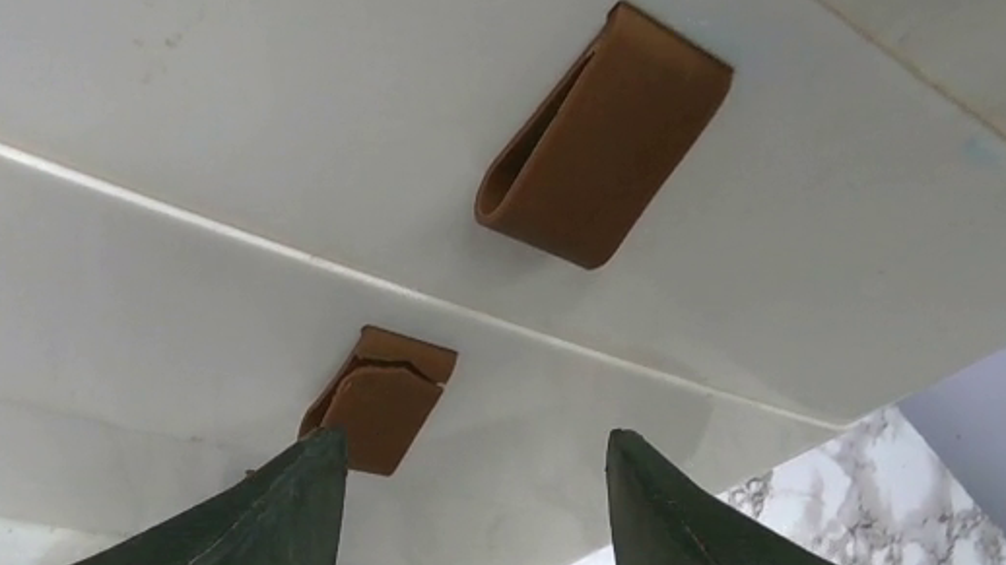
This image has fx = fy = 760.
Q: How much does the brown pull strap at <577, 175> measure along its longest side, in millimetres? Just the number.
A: 35
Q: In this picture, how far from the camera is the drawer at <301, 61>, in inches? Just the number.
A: 3.9
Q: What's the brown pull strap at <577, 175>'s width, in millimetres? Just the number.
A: 21
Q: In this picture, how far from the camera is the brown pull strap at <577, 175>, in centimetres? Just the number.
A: 10.9
